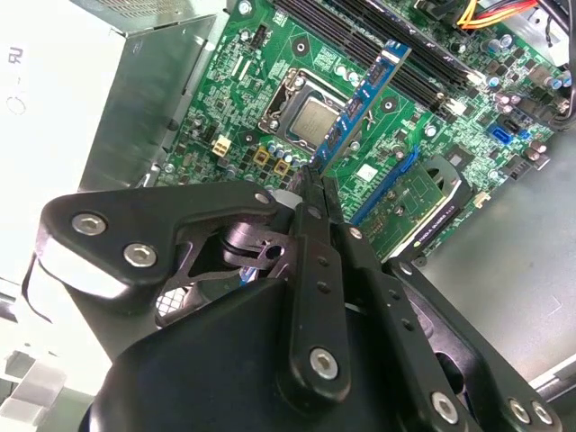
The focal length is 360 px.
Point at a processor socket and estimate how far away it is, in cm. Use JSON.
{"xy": [310, 117], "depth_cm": 25.9}
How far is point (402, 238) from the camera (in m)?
0.23
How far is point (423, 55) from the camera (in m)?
0.23
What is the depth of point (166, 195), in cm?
9.4
